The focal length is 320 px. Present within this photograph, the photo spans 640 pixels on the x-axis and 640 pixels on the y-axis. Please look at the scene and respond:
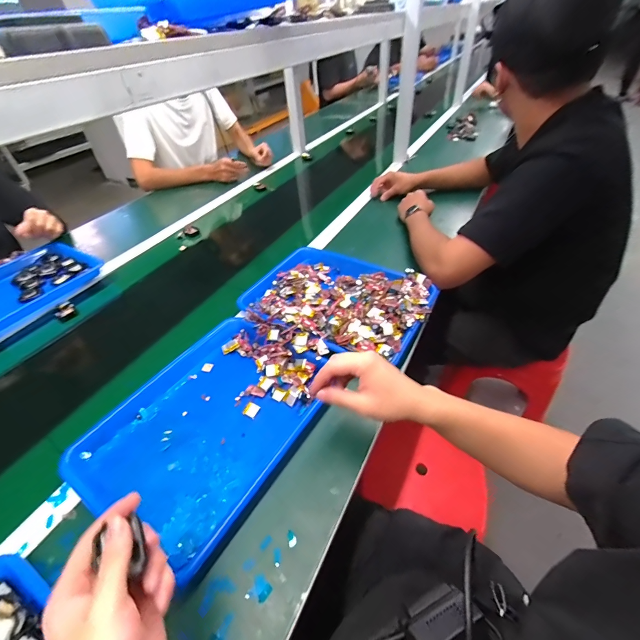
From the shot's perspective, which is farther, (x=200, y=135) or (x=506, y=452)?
(x=200, y=135)

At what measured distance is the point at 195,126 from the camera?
4.001 ft

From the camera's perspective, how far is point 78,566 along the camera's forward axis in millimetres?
241

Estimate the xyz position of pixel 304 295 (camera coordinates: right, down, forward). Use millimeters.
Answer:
(-31, -48, 649)

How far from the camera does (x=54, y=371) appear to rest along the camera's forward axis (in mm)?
1077

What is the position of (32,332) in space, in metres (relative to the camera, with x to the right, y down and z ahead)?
(-0.575, 0.026, 0.650)

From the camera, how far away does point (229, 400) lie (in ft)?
1.63

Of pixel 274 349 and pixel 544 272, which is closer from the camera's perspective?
pixel 274 349

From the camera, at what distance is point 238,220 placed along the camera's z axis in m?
1.47

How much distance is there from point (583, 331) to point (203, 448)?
1.55 meters

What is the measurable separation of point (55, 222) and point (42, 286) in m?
0.20

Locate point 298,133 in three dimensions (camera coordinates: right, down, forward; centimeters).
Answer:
(-8.4, -71.9, 125.1)

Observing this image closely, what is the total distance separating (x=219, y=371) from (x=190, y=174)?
0.88 m

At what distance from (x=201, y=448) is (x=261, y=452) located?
8.3 cm

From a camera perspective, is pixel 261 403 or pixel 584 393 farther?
pixel 584 393

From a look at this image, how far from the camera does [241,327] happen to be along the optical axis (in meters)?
0.59

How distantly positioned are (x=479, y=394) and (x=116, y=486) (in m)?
1.17

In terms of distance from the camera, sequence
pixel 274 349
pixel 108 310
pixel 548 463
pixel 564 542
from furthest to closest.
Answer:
pixel 108 310
pixel 564 542
pixel 274 349
pixel 548 463

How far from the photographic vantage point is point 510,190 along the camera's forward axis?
67.0 centimetres

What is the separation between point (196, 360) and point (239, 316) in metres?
0.11

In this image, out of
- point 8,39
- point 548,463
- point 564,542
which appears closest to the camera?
point 8,39

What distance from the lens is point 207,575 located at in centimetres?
34.3

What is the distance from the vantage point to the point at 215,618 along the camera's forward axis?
0.32 metres
